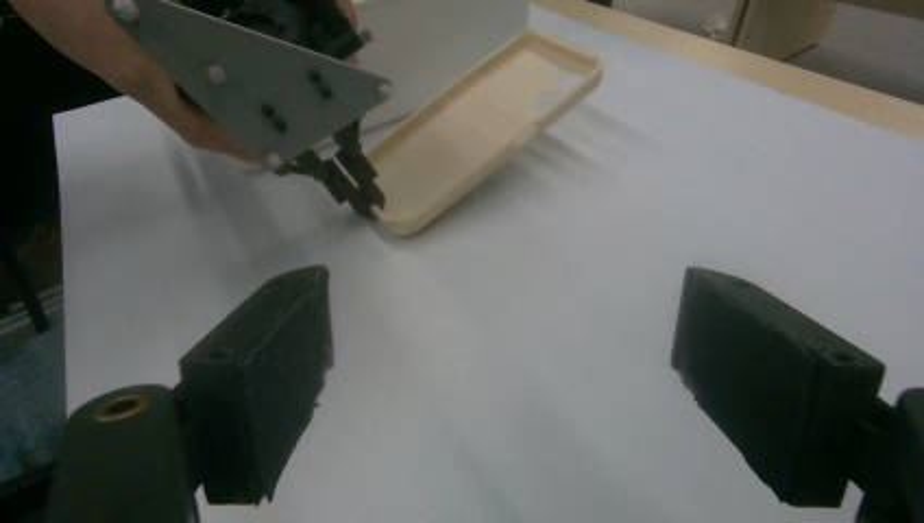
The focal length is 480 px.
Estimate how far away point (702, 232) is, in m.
0.27
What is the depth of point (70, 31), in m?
0.20
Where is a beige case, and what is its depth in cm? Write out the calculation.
Pixel: (463, 136)
Edge pixels: (386, 195), (576, 48)
Span in the image = √((576 - 386)² + (195 - 48)²) = 240 px
Physical span ≈ 15.7 cm
Distance = focal length · physical span / span in the image = 480 · 15.7 / 240 = 31.4 cm
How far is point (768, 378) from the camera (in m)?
0.07
